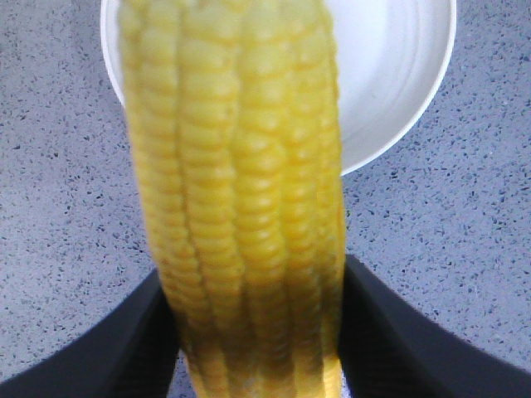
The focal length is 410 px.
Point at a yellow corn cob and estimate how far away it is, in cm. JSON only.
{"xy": [231, 90], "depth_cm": 7.1}
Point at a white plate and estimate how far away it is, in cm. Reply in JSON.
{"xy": [395, 43], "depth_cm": 24.0}
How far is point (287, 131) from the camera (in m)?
0.075
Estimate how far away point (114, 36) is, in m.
0.235
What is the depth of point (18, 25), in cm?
27.2
